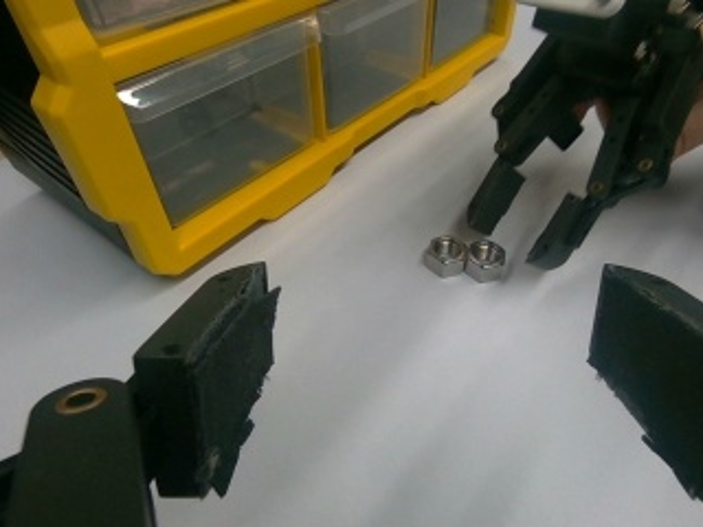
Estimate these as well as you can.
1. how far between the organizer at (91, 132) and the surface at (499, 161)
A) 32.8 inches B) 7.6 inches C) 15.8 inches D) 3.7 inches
B
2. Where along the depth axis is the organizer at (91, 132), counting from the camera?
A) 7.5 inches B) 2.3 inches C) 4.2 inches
A
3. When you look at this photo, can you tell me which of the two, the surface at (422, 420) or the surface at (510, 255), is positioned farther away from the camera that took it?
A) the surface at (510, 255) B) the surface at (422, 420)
A
